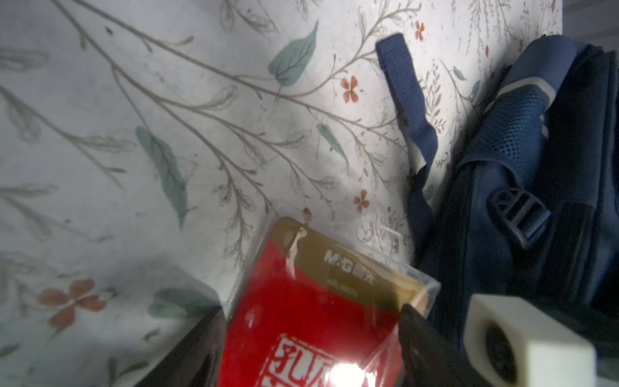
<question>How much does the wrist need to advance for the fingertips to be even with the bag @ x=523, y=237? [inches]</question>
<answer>2.4 inches.</answer>
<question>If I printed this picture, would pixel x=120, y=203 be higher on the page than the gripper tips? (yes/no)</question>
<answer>Yes.</answer>
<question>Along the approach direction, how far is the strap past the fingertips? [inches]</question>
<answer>3.6 inches.</answer>
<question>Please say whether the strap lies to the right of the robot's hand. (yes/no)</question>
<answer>Yes.</answer>
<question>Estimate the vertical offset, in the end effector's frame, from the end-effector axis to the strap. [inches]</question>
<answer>4.0 inches up.</answer>
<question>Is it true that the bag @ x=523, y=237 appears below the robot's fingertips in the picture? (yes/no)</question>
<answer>No.</answer>
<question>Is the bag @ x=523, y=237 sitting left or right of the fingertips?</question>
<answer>Right.</answer>
